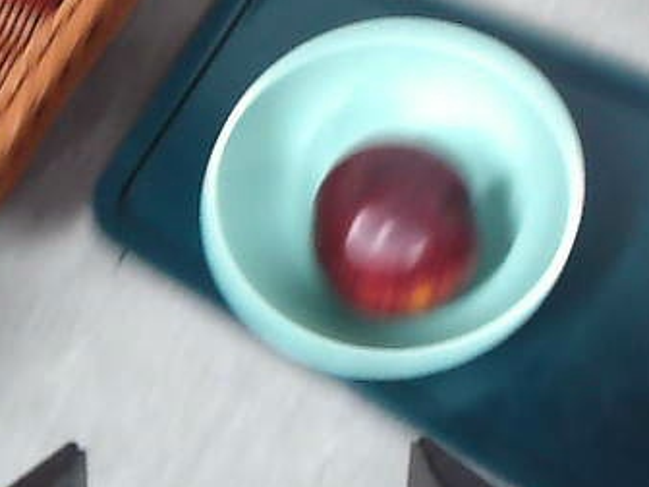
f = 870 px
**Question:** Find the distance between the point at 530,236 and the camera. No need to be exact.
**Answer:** Roughly 0.30 metres.

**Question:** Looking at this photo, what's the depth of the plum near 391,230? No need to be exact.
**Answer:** 0.28 metres from the camera.

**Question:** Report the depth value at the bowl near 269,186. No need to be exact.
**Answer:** The camera is 0.32 metres from the bowl near 269,186.

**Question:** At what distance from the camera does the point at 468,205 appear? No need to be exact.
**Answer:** Roughly 0.29 metres.

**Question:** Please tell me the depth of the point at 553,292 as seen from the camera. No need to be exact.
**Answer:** 0.33 metres, roughly.

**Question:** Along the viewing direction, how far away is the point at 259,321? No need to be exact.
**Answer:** 0.29 metres from the camera.

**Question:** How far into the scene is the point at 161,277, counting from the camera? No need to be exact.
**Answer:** 0.35 metres.

